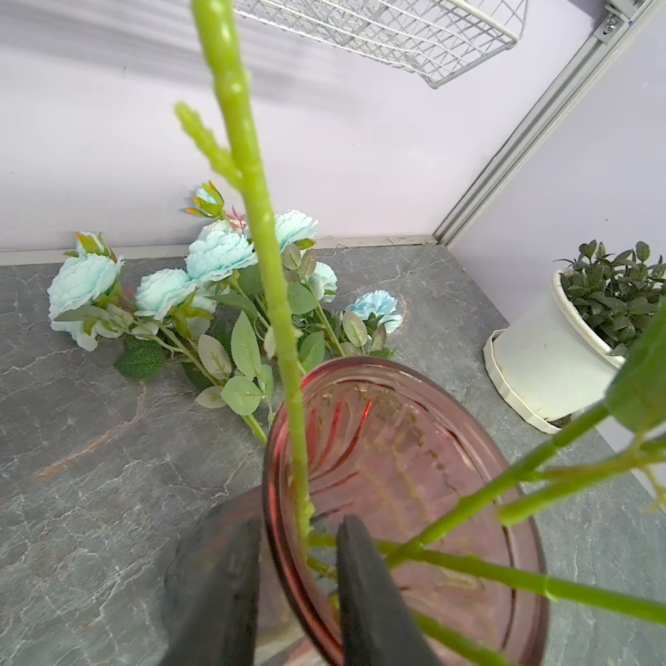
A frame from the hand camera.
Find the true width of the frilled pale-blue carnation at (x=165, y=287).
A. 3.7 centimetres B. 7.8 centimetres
A
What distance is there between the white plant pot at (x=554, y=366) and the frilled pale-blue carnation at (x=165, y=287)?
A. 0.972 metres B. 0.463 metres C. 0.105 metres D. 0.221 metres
B
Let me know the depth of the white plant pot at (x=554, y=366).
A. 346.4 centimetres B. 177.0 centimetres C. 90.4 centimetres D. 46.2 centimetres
D
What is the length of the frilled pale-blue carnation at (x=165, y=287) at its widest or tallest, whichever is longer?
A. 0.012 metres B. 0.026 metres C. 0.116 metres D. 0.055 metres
D
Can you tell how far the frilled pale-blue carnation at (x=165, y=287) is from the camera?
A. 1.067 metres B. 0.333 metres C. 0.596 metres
B
